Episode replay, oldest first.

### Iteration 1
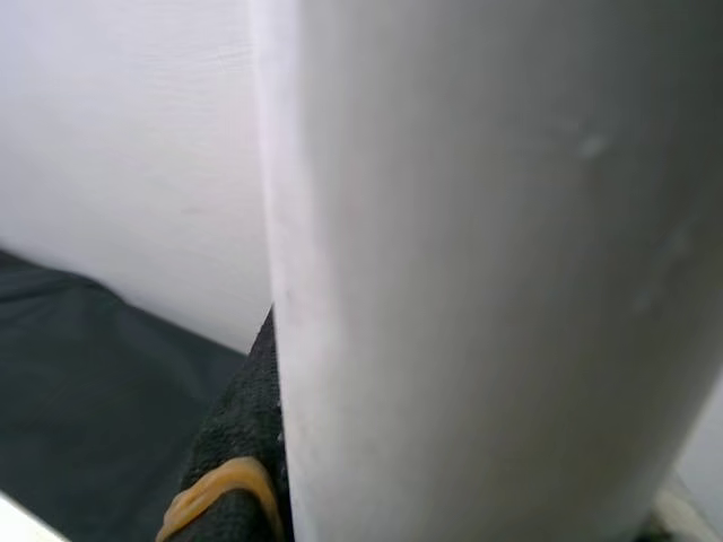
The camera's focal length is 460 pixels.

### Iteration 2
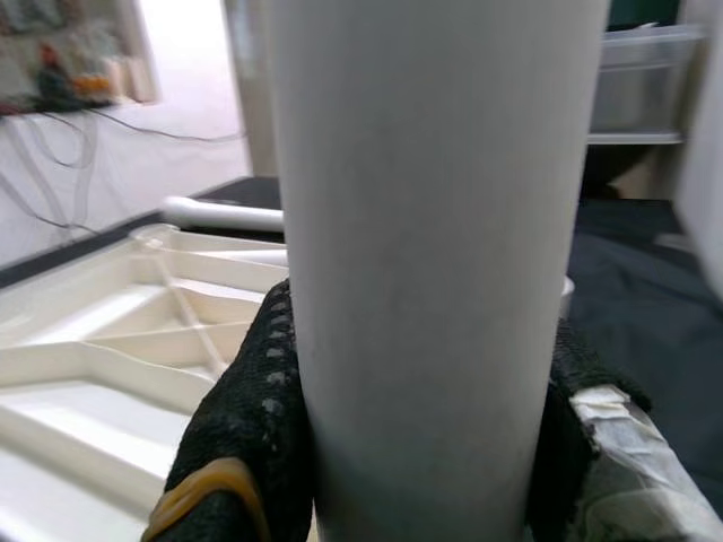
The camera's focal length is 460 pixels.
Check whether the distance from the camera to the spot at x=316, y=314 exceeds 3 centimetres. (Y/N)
Y
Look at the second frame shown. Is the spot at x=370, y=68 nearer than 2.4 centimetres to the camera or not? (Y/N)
N
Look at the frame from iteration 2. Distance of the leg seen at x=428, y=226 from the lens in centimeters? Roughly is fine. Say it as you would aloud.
five centimetres
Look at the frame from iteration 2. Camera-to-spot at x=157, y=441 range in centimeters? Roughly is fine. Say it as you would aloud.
twenty-seven centimetres
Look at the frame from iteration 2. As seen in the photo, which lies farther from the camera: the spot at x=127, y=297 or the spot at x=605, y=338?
the spot at x=127, y=297
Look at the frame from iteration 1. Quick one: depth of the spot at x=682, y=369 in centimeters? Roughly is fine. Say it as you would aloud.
seven centimetres
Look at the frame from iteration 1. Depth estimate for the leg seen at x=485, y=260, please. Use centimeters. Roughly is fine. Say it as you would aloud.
five centimetres
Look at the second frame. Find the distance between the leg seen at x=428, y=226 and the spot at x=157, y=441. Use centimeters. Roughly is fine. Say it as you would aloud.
twenty-seven centimetres
